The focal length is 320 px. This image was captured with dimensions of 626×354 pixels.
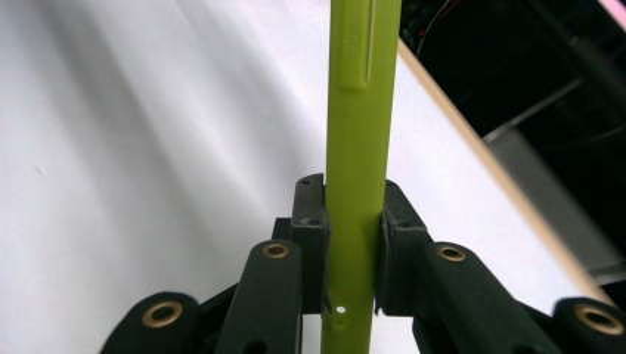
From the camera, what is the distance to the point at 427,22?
4.674ft

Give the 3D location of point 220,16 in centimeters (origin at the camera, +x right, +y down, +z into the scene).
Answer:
(-7.0, -12.1, 24.1)

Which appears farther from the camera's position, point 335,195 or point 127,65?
point 127,65

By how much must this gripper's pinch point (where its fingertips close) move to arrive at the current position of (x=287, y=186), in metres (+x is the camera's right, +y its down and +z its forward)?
(-0.025, -0.001, 0.083)

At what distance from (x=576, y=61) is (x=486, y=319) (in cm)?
98.6

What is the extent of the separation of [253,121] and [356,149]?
14.0 centimetres

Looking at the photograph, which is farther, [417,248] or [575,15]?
[575,15]

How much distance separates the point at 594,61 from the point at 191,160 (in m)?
0.973

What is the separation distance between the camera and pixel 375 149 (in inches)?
3.07

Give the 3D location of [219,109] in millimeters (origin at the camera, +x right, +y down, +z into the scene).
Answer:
(-57, -41, 196)

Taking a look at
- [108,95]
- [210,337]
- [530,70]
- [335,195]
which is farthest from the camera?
[530,70]

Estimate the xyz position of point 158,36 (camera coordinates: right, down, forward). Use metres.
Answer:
(-0.096, -0.088, 0.199)

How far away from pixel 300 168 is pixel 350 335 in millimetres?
130

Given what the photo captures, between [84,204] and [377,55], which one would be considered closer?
[377,55]

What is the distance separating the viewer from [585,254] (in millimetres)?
1351

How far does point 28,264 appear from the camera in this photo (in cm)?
11.4

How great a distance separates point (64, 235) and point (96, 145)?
4.4 cm

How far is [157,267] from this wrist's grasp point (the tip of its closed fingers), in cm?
8.5

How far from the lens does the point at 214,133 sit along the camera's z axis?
0.186 metres

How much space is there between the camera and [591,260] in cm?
134.5

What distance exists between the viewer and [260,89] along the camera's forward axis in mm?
225

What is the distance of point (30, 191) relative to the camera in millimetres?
125

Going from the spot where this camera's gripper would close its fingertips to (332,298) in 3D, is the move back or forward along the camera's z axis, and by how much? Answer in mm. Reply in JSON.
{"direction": "back", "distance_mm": 25}

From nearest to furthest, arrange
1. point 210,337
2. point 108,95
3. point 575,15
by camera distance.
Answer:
1. point 210,337
2. point 108,95
3. point 575,15

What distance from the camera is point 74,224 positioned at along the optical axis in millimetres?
127

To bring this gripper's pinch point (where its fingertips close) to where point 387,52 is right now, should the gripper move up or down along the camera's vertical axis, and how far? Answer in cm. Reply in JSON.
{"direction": "up", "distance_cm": 3.5}

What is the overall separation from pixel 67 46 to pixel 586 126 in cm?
154.1
